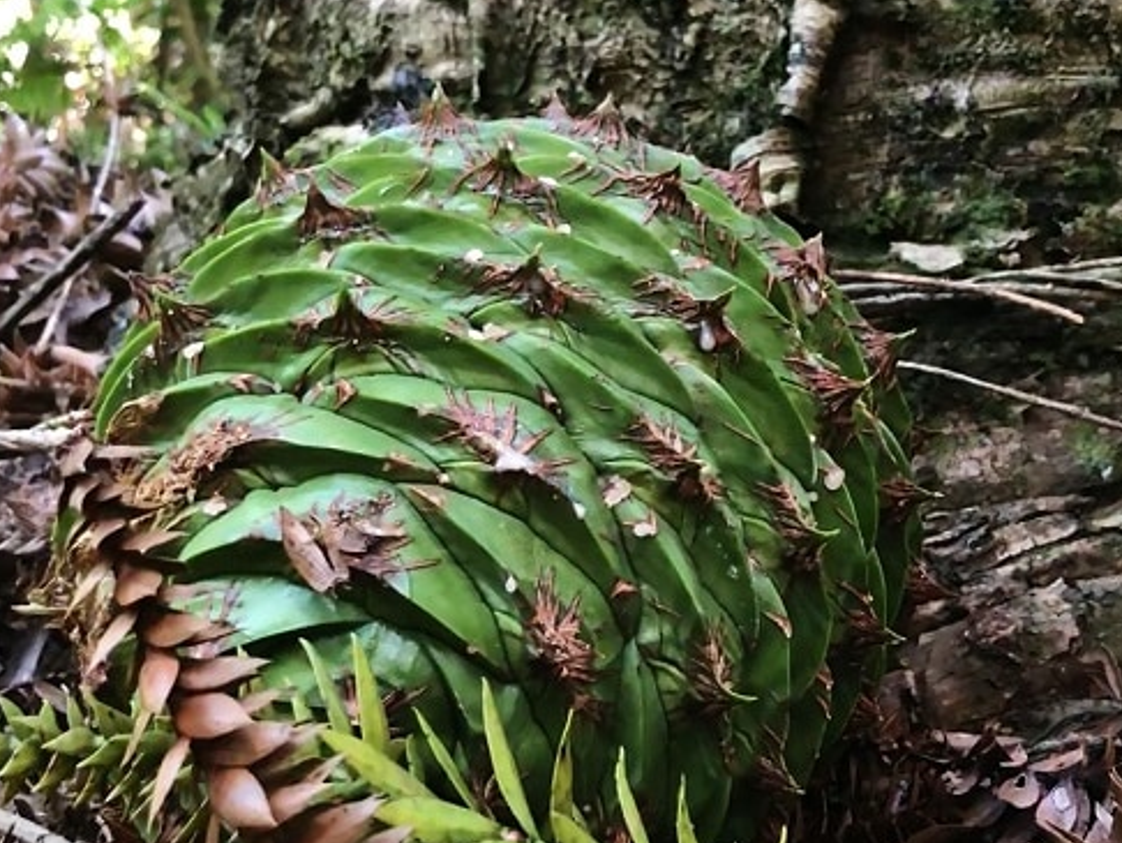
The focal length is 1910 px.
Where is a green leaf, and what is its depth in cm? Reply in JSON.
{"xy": [509, 763], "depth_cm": 45.8}
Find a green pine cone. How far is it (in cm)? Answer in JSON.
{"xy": [527, 456], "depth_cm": 51.5}
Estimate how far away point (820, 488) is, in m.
0.569
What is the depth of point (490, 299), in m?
0.550
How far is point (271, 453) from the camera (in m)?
0.516
